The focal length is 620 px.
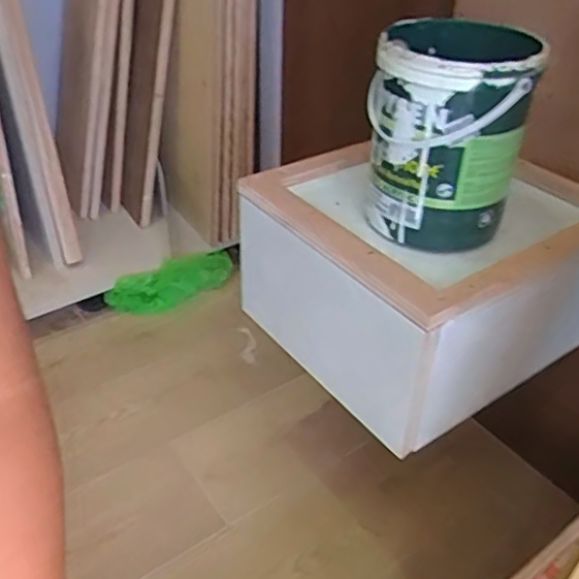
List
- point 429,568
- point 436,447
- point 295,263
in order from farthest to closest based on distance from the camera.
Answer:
point 436,447, point 429,568, point 295,263

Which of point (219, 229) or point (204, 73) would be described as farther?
point (219, 229)

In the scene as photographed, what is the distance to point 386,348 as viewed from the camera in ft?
2.140

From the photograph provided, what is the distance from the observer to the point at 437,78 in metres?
0.629

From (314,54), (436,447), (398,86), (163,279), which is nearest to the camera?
(398,86)

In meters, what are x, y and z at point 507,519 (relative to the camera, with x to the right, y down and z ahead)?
(0.351, 0.371, 1.007)

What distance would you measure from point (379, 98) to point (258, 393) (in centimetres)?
69.2

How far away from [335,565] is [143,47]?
1.154 m

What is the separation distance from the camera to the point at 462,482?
3.470ft

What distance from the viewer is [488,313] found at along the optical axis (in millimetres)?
667

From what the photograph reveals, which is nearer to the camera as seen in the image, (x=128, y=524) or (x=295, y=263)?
(x=295, y=263)

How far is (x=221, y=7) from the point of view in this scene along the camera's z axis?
123.5 centimetres

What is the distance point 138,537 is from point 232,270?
0.698m

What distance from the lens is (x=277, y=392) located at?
1.218 metres

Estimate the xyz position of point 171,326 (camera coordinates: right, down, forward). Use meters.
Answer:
(-0.274, 0.086, 1.455)

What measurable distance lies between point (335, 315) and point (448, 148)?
221 millimetres

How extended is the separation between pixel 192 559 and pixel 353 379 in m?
0.445

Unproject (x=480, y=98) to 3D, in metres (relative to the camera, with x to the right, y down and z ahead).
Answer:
(0.210, -0.210, 0.685)

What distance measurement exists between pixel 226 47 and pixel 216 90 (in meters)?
0.091

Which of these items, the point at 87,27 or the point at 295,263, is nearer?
the point at 295,263

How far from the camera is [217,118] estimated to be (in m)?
1.352

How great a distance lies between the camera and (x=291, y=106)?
140.2 centimetres

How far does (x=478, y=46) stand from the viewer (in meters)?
0.636
